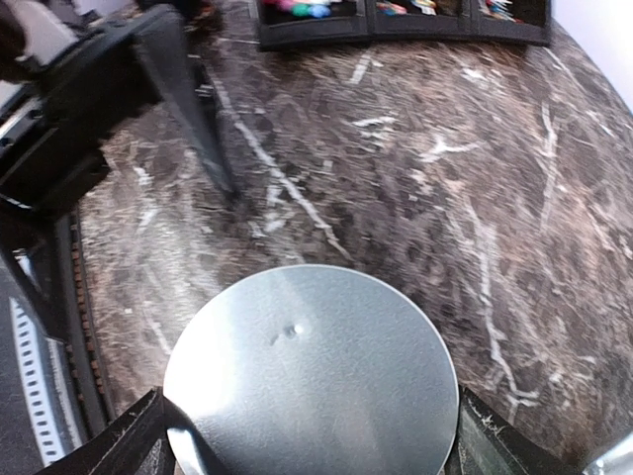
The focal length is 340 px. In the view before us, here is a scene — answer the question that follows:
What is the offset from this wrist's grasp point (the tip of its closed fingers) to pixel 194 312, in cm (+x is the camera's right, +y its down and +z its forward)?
(-9.5, 1.0, 17.6)

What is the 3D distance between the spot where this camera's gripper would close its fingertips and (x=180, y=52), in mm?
133

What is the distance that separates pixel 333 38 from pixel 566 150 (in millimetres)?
280

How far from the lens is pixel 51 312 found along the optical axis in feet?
0.367

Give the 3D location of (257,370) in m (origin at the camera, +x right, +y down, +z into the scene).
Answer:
(-0.013, 0.035, 0.085)

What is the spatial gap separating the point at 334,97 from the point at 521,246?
9.08 inches

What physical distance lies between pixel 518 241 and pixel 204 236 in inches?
11.09

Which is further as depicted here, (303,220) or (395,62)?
(395,62)

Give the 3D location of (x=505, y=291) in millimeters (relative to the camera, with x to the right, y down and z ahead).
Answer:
(169, 45, 253)

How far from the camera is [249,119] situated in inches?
12.69

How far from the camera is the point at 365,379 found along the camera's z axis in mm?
83

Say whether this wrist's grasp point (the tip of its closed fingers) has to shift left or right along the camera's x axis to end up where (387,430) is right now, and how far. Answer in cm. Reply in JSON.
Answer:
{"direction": "right", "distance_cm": 2.1}

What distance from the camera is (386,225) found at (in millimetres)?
279

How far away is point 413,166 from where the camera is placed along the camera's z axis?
29.3 centimetres

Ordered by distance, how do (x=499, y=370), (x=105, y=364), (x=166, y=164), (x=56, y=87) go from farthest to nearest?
(x=166, y=164)
(x=105, y=364)
(x=499, y=370)
(x=56, y=87)

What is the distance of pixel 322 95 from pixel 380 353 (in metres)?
0.297

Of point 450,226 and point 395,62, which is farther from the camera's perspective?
point 395,62

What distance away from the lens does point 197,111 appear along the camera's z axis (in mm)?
114

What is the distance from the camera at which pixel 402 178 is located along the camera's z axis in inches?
11.44

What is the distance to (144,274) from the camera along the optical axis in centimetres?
28.2

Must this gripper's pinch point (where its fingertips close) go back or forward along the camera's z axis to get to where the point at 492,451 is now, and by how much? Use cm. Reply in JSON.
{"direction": "back", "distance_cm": 2.5}

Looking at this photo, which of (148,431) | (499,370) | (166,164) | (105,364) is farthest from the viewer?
(166,164)

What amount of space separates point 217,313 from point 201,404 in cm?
2.6

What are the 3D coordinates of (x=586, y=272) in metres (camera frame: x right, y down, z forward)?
(0.268, 0.033, 0.249)

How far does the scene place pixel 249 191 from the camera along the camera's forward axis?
298 millimetres

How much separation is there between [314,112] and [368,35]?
10.7 centimetres
